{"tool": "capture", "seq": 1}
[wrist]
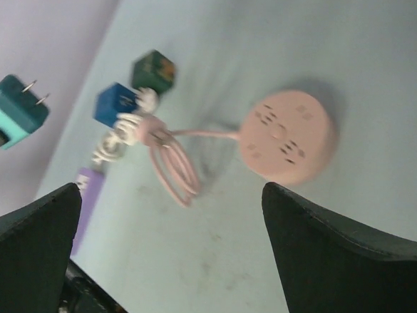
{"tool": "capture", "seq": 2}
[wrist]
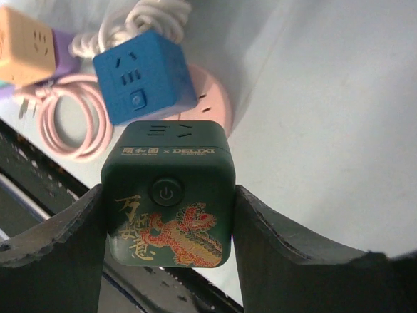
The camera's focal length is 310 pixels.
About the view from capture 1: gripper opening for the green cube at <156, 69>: 0.07 m.
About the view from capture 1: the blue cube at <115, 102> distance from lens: 0.55 m.
